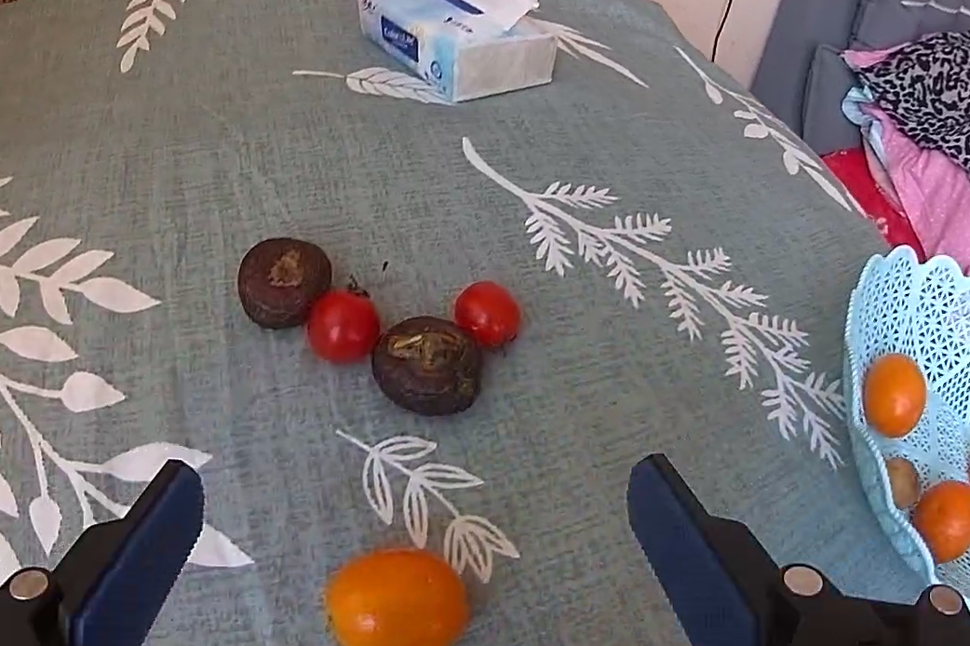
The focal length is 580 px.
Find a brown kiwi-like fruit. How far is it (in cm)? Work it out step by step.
Pixel: (283, 275)
Edge pixels: (237, 283), (330, 283)
Span in the image = 330 - 237 = 93 px
True span: about 3.8 cm
Depth = focal length * true span / span in the image = 580 * 3.8 / 93 = 23.7 cm
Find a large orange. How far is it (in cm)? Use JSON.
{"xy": [397, 608], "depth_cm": 14.1}
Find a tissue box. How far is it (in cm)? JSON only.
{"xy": [423, 23], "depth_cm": 34.0}
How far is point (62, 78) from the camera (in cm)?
33.9
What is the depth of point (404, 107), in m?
0.34
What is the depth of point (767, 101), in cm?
133.8
